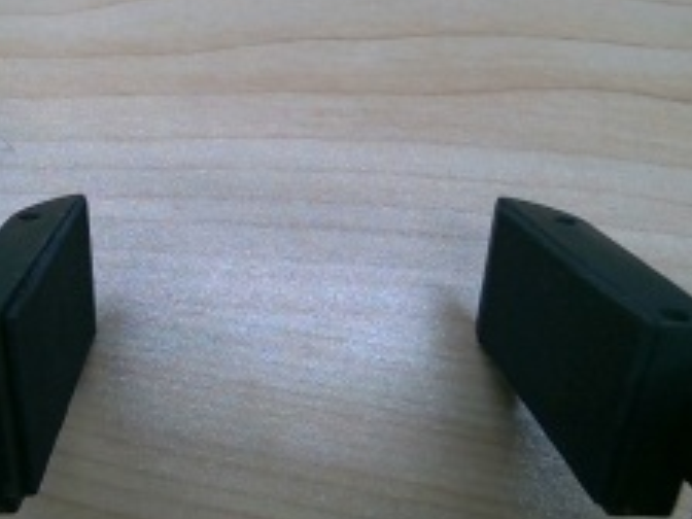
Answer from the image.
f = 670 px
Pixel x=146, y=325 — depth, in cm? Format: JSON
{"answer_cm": 10.4}

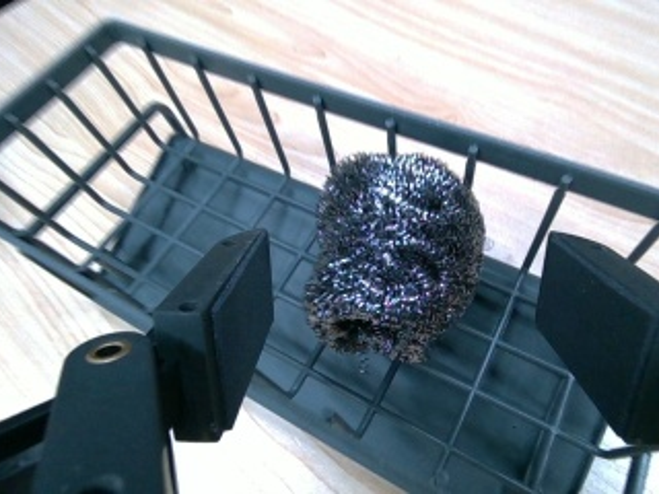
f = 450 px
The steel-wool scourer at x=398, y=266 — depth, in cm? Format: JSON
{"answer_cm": 11.7}

